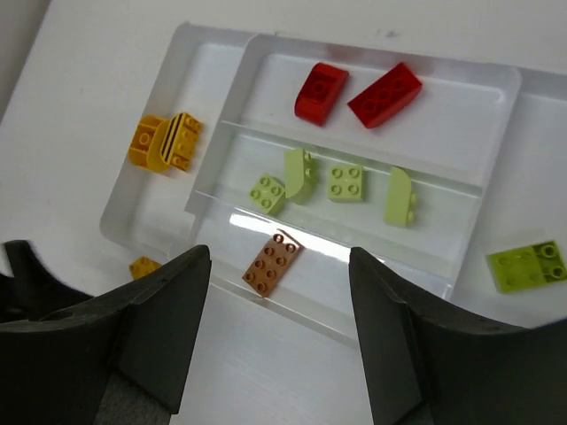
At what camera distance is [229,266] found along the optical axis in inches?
14.55

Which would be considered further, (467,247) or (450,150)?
(450,150)

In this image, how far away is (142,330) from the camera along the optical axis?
0.084m

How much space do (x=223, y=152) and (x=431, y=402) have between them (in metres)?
0.354

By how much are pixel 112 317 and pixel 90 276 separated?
1.407 feet

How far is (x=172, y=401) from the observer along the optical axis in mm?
105

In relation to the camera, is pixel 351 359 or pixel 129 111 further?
pixel 129 111

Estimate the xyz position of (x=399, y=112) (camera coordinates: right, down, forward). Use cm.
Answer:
(10.5, -9.5, 33.7)

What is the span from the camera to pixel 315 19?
0.389 meters

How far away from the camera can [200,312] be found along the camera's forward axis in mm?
135

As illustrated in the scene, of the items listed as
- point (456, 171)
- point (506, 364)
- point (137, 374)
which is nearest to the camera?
point (506, 364)

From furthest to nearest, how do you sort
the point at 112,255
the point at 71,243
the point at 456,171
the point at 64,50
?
the point at 64,50
the point at 71,243
the point at 112,255
the point at 456,171

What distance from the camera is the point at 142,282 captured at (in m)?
0.101

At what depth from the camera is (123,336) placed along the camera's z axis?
75 millimetres

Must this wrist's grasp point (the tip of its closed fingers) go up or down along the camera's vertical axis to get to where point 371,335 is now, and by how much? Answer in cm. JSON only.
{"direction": "down", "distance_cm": 1.9}

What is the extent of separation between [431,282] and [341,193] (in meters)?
0.111

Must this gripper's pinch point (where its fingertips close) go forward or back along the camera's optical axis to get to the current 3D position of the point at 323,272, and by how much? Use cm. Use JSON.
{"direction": "forward", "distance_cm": 18.6}

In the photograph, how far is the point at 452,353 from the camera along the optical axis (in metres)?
0.052

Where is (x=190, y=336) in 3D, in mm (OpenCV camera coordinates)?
(-36, 45, 123)

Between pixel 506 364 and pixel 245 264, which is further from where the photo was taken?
pixel 245 264

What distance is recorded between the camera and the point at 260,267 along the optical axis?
345mm

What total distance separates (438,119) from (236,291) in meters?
0.262

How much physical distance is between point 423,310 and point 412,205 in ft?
0.753

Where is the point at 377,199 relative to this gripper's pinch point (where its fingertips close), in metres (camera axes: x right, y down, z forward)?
(0.088, -0.029, 0.180)

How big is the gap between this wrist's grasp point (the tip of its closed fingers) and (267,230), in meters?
0.214

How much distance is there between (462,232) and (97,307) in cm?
29.2

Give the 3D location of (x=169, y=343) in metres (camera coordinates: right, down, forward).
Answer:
(-0.036, 0.040, 0.102)
